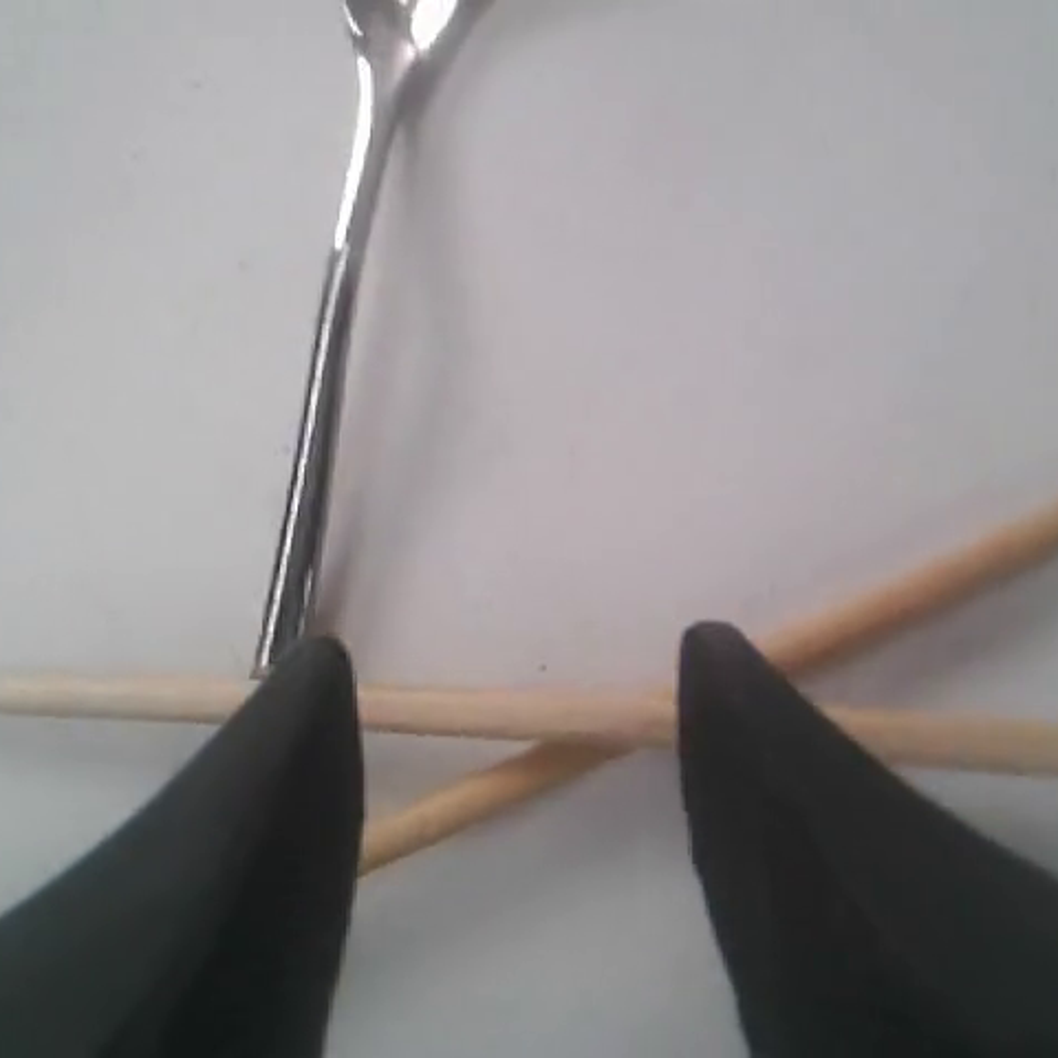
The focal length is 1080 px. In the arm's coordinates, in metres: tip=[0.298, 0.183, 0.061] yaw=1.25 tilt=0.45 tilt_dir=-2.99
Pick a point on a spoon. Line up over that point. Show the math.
Spoon: pixel (400, 38)
Where the gripper would land: (554, 697)
Error right in the image ≈ -0.028 m
Error up in the image ≈ 0.108 m
Image right, in the arm's axes = (cos(yaw), sin(yaw)) = (cos(1.25), sin(1.25)) = (0.315, 0.949)
Image up, in the arm's axes = (-sin(yaw), cos(yaw)) = (-0.949, 0.315)
Move = error right * image right + error up * image up = -0.028 * (0.315, 0.949) + 0.108 * (-0.949, 0.315) = (-0.111, 0.007) m
Target = tip + move = (0.298, 0.183) + (-0.111, 0.007) = (0.187, 0.190) m
Distance to move = sqrt((-0.111)^2 + 0.007^2) = 0.111 m
Lined up to begin with (within 0.02 m)? 0.111 >= 0.02, so no
